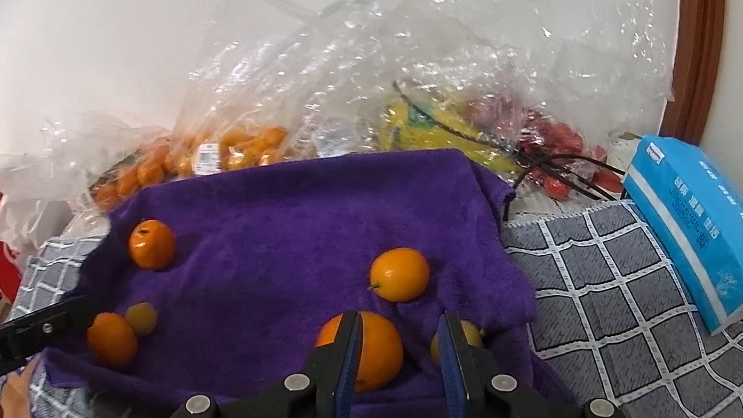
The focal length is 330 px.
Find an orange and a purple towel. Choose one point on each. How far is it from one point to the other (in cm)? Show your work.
Orange: at (398, 273), depth ≈ 18.2 cm
Purple towel: at (279, 246), depth ≈ 24.2 cm
Offset across the image ≈ 9.3 cm
Depth offset = 24.2 - 18.2 = 6.0 cm
Total distance = sqrt(offset across the image^2 + depth offset^2) = sqrt(9.3^2 + 6.0^2) = 11.1 cm
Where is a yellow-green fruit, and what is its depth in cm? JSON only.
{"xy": [140, 316], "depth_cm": 17.3}
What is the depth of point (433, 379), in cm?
15.6
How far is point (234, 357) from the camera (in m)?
0.17
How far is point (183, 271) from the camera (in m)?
0.23
